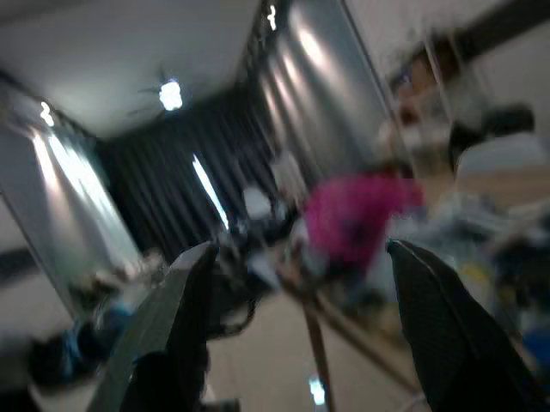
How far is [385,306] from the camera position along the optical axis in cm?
47.6

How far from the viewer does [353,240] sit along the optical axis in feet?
1.811

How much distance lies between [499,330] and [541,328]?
1.000ft

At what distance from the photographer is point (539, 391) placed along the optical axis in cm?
6.0

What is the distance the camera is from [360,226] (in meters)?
0.552

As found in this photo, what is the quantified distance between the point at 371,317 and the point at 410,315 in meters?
0.422

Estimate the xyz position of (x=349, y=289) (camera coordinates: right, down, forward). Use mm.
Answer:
(123, 146, 566)

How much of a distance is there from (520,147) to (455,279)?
3.636ft

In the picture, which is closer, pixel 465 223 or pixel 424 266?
pixel 424 266

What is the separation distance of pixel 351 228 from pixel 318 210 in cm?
7.4

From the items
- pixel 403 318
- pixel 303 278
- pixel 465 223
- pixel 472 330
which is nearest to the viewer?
pixel 472 330

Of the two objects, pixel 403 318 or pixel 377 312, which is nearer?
pixel 403 318

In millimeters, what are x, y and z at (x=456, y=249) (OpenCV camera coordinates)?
(248, 65, 465)

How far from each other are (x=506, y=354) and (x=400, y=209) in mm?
527

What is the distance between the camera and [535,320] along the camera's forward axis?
12.02 inches

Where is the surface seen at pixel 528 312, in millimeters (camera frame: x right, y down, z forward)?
(239, 105, 322)

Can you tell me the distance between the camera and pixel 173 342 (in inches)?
2.66

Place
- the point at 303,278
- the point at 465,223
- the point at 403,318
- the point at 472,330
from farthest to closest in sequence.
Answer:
the point at 303,278 → the point at 465,223 → the point at 403,318 → the point at 472,330

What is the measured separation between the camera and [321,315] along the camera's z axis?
601 millimetres

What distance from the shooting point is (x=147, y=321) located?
0.231 feet

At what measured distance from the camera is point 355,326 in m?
0.490

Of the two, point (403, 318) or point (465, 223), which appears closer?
point (403, 318)
